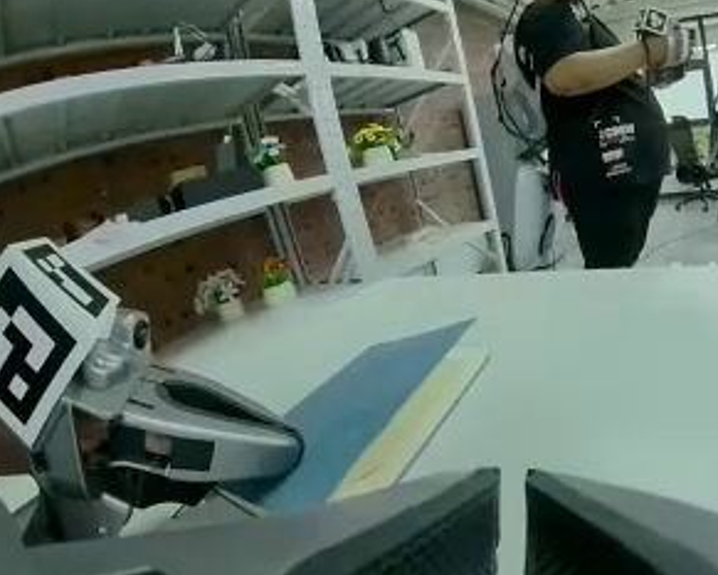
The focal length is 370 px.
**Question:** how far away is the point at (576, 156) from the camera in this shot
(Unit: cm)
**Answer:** 90.5 centimetres

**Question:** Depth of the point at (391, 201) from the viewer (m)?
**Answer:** 2.440 metres

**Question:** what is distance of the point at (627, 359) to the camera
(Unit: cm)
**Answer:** 23.3 centimetres

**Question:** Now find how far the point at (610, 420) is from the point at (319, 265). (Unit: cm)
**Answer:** 198.4 centimetres

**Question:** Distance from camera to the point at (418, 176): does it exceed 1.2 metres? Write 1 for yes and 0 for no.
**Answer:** 1

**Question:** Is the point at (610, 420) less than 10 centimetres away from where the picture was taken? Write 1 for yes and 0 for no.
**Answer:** 0

